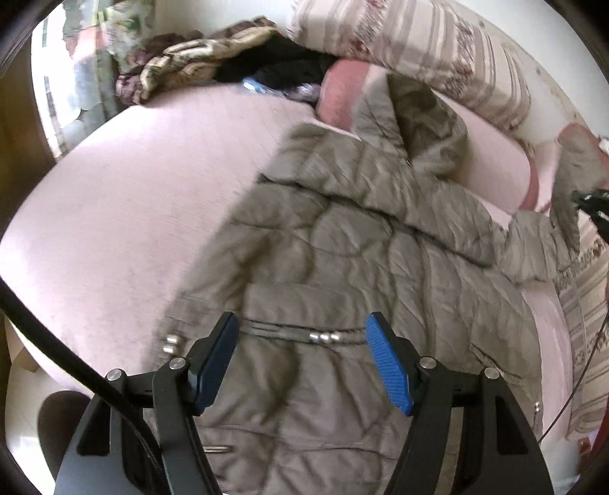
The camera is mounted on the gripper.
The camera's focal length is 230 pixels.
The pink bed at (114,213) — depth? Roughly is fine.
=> 25 centimeters
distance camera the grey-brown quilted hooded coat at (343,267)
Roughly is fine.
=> 25 centimeters
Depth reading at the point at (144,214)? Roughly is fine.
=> 26 centimeters
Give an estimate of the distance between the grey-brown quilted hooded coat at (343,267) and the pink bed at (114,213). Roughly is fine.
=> 32 centimeters
